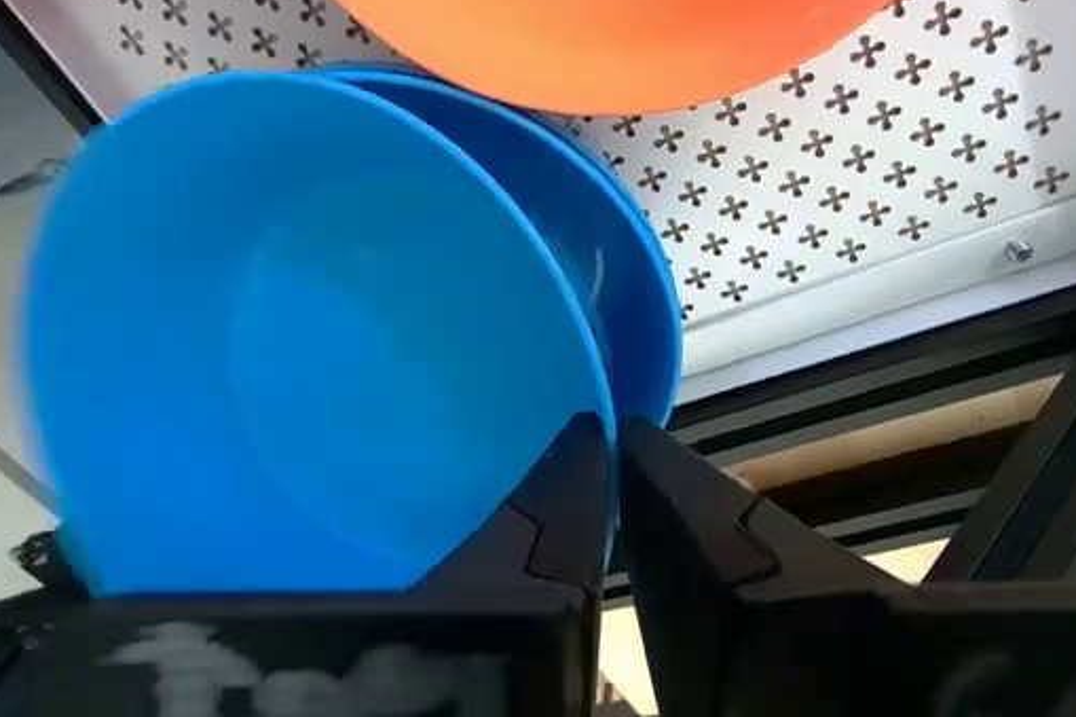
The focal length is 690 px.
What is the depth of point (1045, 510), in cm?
13.4
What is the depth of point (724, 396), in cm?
20.1
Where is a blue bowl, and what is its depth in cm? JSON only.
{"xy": [578, 206], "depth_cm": 13.2}
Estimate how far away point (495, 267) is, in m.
0.13
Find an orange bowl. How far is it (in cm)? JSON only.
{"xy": [565, 32], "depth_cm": 12.6}
